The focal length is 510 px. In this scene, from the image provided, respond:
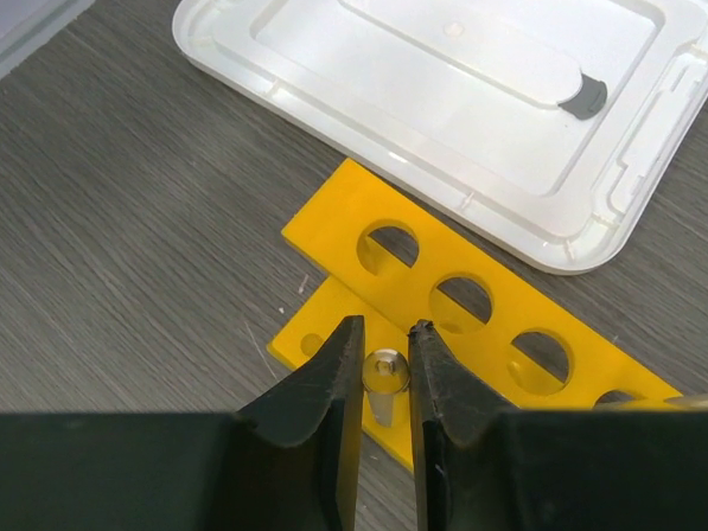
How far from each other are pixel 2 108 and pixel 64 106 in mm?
40

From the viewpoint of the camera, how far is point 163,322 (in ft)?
0.908

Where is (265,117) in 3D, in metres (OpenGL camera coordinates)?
(-0.052, 0.088, -0.310)

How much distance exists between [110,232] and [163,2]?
0.537 feet

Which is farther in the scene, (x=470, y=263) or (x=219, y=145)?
(x=219, y=145)

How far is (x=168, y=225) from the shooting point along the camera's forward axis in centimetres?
29.5

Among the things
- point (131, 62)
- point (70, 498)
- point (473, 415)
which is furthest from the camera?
point (131, 62)

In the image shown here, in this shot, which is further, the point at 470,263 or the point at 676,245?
the point at 676,245

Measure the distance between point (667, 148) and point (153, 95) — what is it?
0.302m

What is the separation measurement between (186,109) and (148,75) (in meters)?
0.039

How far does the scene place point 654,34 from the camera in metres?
0.293

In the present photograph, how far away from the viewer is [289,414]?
3.15 inches

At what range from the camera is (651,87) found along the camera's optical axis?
0.920 feet

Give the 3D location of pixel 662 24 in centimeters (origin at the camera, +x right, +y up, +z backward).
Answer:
(18.5, 14.5, -29.2)

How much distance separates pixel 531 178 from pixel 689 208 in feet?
0.283

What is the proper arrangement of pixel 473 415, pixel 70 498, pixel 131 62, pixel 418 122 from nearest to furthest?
pixel 70 498 < pixel 473 415 < pixel 418 122 < pixel 131 62

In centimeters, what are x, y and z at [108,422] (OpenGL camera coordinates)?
(-1.6, -1.1, -3.5)

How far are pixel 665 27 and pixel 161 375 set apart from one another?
0.346 metres

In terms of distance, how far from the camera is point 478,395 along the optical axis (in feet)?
0.285

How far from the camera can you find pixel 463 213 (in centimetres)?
26.7

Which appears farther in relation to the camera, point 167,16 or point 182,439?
point 167,16

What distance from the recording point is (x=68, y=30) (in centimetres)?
34.9

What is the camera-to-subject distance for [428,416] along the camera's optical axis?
0.271 ft
